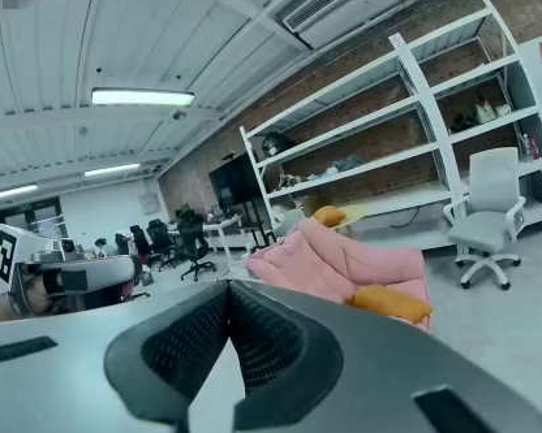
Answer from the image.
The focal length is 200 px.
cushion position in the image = <390, 302>
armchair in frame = 1
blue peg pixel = not in the image
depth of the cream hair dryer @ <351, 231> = no cream hair dryer visible
